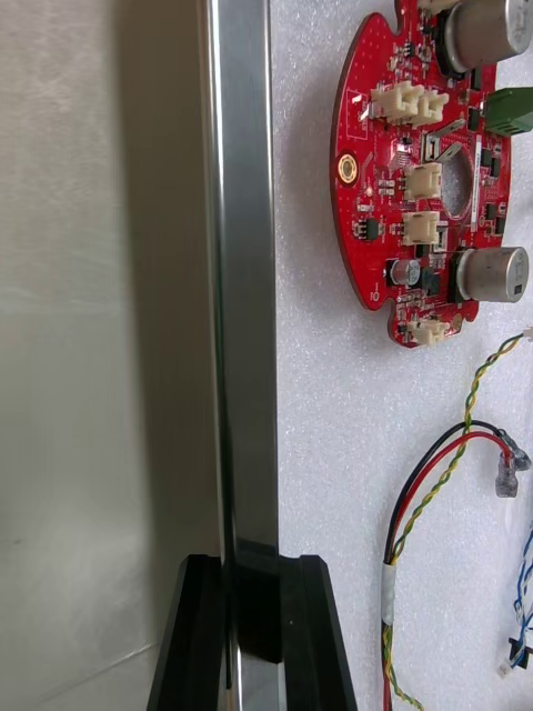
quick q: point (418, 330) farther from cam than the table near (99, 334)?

Yes.

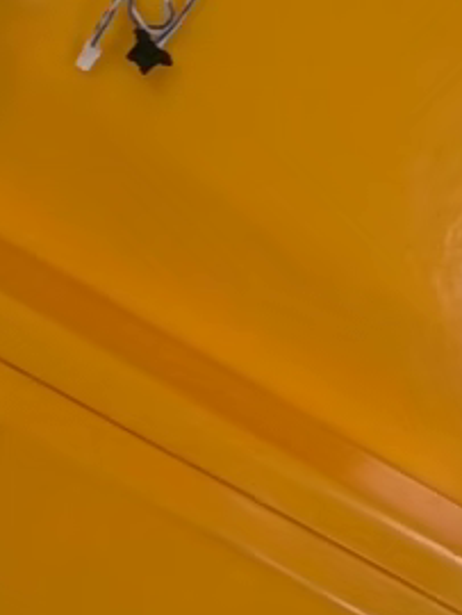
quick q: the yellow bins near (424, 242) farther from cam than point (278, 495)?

Yes.

